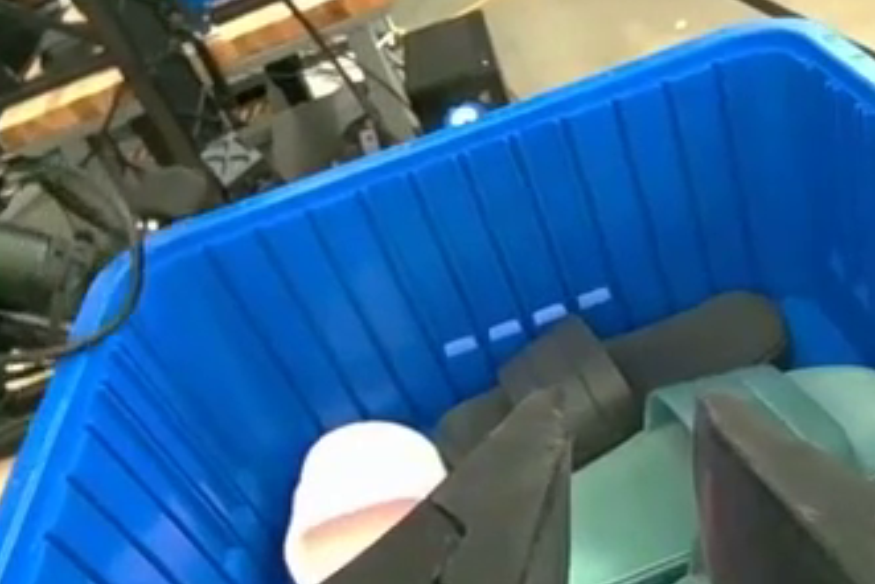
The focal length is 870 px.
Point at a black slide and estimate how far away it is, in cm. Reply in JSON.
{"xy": [722, 336], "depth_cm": 51.5}
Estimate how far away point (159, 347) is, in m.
0.477
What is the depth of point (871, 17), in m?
2.853
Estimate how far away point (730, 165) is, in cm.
54.6
